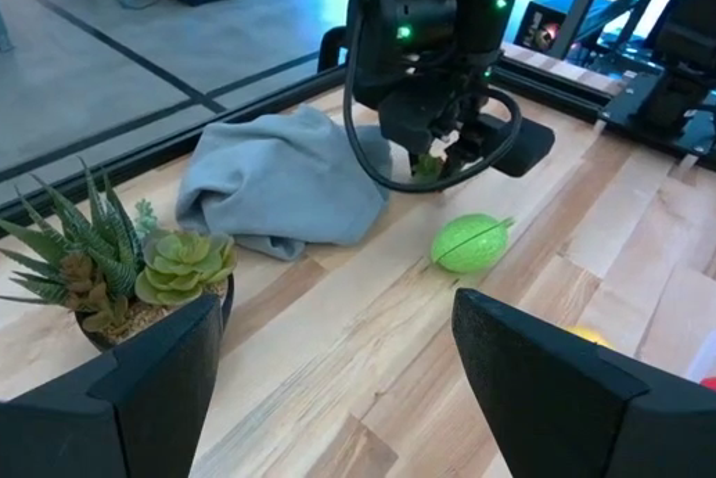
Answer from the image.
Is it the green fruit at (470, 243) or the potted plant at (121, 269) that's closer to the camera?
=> The potted plant.
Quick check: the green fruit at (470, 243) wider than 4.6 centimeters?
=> Yes.
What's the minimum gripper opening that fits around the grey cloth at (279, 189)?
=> 20.1 centimeters.
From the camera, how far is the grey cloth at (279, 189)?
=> 39.1 centimeters.
